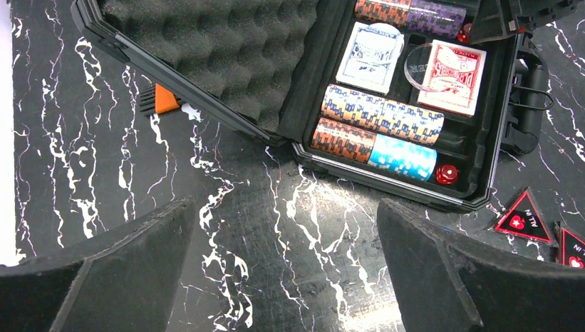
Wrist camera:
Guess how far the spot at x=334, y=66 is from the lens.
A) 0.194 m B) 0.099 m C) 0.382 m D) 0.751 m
C) 0.382 m

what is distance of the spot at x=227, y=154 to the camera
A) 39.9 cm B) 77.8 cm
A) 39.9 cm

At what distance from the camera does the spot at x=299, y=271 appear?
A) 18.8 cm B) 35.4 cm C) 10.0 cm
B) 35.4 cm

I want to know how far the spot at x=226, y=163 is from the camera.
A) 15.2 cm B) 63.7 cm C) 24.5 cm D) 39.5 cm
D) 39.5 cm

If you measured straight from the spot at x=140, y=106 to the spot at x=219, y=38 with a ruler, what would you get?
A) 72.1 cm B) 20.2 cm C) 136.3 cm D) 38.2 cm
B) 20.2 cm

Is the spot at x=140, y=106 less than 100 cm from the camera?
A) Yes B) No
A) Yes

